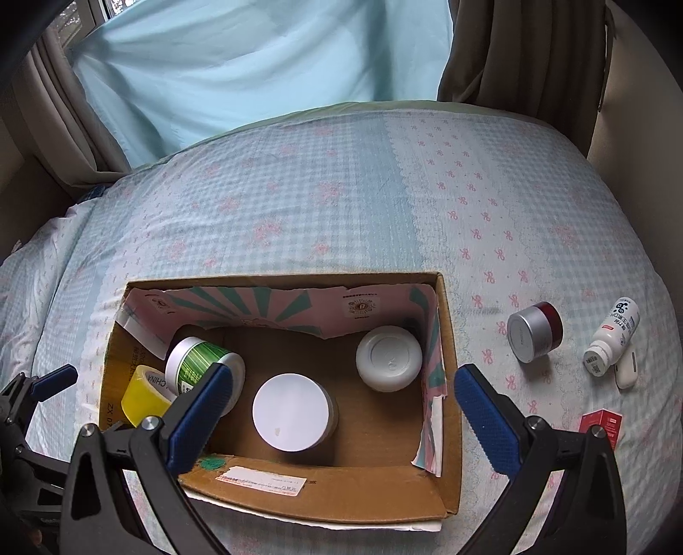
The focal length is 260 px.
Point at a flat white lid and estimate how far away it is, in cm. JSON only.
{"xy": [293, 412], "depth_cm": 19.8}
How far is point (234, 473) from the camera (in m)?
0.162
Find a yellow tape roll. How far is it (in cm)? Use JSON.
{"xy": [141, 395], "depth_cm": 16.5}
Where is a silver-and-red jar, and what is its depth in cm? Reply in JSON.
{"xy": [534, 331], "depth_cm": 18.9}
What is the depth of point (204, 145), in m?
0.525
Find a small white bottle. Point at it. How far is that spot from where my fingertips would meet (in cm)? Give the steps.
Where the fingertips would meet: pixel (344, 364), depth ~ 12.9 cm
Small white bottle: pixel (389, 359), depth ~ 20.4 cm
Ahead = object depth - fingertip depth = 20.4 - 12.9 = 7.5 cm
Right of the fingertips ~ 3.7 cm
Down from the fingertips ~ 1.7 cm
Distance = sqrt(ahead**2 + right**2 + down**2) = sqrt(7.5**2 + 3.7**2 + 1.7**2) = 8.5 cm
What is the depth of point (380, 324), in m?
0.237
